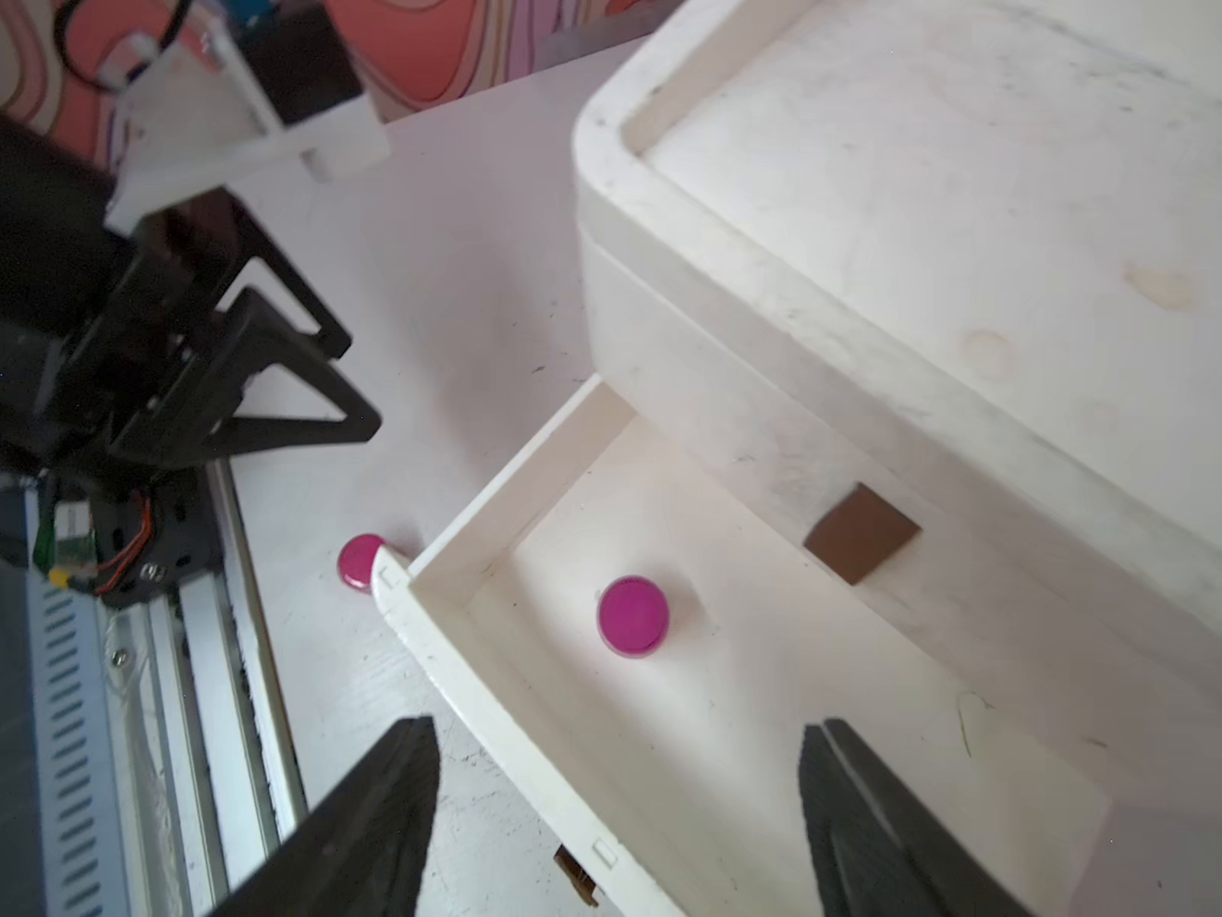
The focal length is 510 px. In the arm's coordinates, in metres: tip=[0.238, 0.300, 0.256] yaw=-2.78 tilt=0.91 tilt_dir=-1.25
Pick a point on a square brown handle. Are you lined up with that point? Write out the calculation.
Square brown handle: pixel (860, 530)
Going straight down, the gripper lands at: (616, 732)
Gap right in the image ≈ 0.074 m
Gap up in the image ≈ 0.057 m
Image right, in the arm's axes = (cos(yaw), sin(yaw)) = (cos(-2.78), sin(-2.78)) = (-0.935, -0.354)
Image up, in the arm's axes = (-sin(yaw), cos(yaw)) = (0.354, -0.935)
Move = gap right × image right + gap up × image up = 0.074 × (-0.935, -0.354) + 0.057 × (0.354, -0.935) = (-0.049, -0.079) m
New position = tip + move = (0.238, 0.300) + (-0.049, -0.079) = (0.189, 0.221) m
Distance to move = √((-0.049)² + (-0.079)²) = 0.093 m
Lined up (within 0.02 m)? 0.093 ≥ 0.02, so no
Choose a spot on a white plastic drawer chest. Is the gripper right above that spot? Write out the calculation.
White plastic drawer chest: pixel (1032, 238)
Going straight down, the gripper lands at: (616, 732)
Gap right in the image ≈ 0.119 m
Gap up in the image ≈ 0.128 m
Image right, in the arm's axes = (cos(yaw), sin(yaw)) = (cos(-2.78), sin(-2.78)) = (-0.935, -0.354)
Image up, in the arm's axes = (-sin(yaw), cos(yaw)) = (0.354, -0.935)
Move = gap right × image right + gap up × image up = 0.119 × (-0.935, -0.354) + 0.128 × (0.354, -0.935) = (-0.066, -0.162) m
New position = tip + move = (0.238, 0.300) + (-0.066, -0.162) = (0.172, 0.138) m
Distance to move = √((-0.066)² + (-0.162)²) = 0.175 m
Lined up (within 0.02 m)? 0.175 ≥ 0.02, so no
